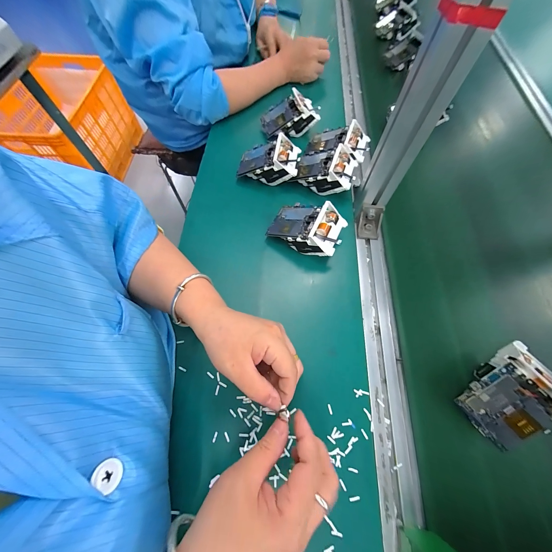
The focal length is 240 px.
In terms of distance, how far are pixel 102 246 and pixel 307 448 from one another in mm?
258

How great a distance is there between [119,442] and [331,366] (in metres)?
0.250

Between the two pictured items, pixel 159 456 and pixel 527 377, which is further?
pixel 527 377

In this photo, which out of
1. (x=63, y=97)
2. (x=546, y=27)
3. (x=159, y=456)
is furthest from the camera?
(x=63, y=97)

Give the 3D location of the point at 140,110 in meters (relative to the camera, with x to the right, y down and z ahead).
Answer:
(-0.393, -0.480, 0.684)

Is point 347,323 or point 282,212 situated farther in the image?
point 282,212

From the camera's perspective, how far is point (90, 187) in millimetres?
230

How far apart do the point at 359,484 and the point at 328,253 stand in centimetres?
28.5

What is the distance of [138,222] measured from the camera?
0.276m

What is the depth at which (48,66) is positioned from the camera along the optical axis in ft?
4.419

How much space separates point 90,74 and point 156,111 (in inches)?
48.83

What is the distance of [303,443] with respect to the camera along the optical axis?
191mm

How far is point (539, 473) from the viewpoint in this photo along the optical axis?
258mm

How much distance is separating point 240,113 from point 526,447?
29.32 inches

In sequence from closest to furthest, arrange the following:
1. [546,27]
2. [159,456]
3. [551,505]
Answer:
1. [159,456]
2. [551,505]
3. [546,27]

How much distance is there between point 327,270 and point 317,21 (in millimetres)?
923

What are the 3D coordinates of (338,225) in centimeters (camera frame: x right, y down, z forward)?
(9.8, -7.9, 37.0)

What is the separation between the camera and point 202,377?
31.6 cm

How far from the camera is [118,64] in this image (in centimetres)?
56.9

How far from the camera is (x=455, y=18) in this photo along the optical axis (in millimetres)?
190

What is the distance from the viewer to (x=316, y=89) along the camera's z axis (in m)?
0.590

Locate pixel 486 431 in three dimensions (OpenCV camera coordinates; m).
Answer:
(0.249, 0.184, 0.278)

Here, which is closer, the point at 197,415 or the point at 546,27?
the point at 197,415
